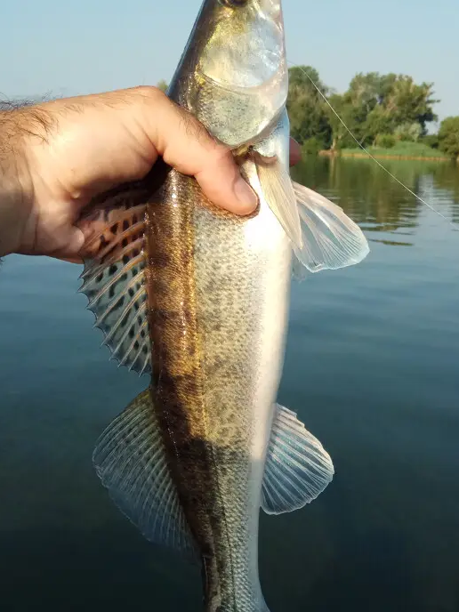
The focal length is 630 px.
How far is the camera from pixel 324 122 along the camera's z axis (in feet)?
169

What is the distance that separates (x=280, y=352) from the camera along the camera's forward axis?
2246 mm

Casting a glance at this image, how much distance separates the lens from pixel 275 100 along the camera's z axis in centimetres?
228

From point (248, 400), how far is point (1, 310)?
287 inches

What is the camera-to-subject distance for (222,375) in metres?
2.20

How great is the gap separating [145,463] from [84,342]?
17.8 feet

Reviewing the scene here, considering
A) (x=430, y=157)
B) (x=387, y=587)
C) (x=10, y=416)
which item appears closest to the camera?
(x=387, y=587)

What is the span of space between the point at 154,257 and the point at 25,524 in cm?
312

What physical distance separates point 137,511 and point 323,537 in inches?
96.7

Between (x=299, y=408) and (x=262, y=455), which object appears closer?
(x=262, y=455)

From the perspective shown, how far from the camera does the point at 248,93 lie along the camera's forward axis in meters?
2.28

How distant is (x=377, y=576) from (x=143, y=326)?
277 cm

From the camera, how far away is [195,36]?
2.39m

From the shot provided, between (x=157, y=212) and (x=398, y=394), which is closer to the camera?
(x=157, y=212)

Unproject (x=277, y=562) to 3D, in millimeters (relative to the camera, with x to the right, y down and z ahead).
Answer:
(320, 1728, 4154)

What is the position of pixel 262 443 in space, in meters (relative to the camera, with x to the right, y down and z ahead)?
(0.12, 0.51, 2.31)

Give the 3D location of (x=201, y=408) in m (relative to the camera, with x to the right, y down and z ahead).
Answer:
(-0.10, 0.37, 2.22)

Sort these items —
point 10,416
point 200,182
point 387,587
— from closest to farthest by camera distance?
1. point 200,182
2. point 387,587
3. point 10,416

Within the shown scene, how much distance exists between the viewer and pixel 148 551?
426cm

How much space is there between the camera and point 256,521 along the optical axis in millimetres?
2340

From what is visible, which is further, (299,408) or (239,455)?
(299,408)

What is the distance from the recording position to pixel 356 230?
94.3 inches

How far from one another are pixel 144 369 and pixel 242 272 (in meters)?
0.52
